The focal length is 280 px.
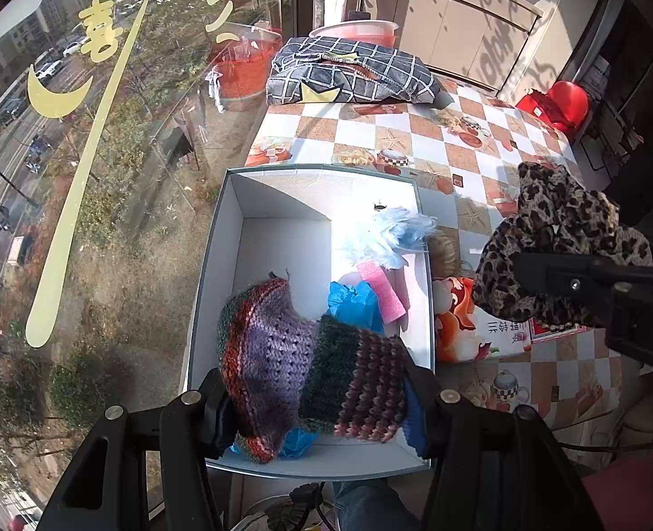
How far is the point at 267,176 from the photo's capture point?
0.282 meters

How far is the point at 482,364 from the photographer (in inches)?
11.84

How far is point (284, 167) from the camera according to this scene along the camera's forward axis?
27.2 centimetres

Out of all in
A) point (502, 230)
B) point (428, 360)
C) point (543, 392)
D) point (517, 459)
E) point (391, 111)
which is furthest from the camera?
point (391, 111)

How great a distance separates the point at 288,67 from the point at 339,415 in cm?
56.7

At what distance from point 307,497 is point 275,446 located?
2.382 ft

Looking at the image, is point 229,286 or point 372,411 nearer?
point 372,411

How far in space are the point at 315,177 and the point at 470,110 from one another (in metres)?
0.471

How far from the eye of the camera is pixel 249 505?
2.005 feet

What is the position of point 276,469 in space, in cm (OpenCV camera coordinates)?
(-4.0, 16.4, 17.6)

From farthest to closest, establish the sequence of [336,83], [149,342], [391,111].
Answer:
[149,342] → [391,111] → [336,83]

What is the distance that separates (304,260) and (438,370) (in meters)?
0.212

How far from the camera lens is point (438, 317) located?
255mm

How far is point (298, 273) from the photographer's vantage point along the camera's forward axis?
33.0 centimetres

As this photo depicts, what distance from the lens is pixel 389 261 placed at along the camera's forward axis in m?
0.231

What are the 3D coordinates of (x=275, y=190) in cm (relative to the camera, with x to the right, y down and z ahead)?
(-5.8, -8.6, 30.6)

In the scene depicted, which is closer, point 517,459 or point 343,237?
point 517,459

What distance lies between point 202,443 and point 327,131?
45.9cm

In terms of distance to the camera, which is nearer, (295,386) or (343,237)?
(295,386)

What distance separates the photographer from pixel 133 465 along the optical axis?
0.047 m

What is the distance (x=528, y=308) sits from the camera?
0.360 feet

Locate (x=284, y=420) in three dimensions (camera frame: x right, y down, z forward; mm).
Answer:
(-14, 53, 84)

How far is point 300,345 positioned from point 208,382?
3.5 centimetres
